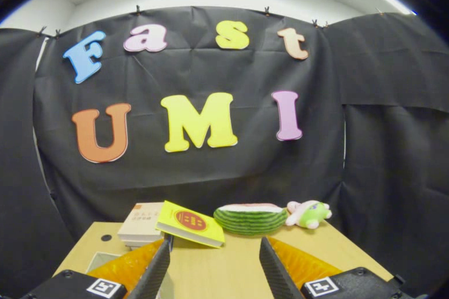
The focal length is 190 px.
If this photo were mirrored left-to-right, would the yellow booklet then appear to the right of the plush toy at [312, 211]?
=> Yes
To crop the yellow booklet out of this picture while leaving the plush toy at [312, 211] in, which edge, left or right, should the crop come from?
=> Left
